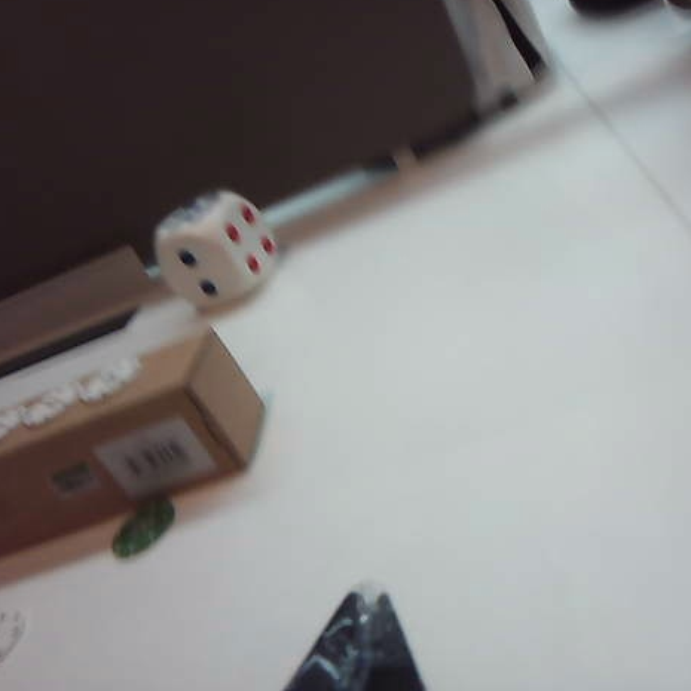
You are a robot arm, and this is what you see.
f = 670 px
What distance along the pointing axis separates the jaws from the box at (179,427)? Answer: Estimated 23.6 cm.
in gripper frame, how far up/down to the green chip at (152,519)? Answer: You'd move 22.0 cm down.
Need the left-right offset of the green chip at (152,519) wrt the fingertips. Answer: 15.9 cm to the left, approximately.
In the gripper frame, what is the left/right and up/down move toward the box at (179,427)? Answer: Move 13.9 cm to the left and 16.6 cm down.
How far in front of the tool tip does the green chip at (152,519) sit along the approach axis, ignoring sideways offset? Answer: Around 21.6 cm to go.
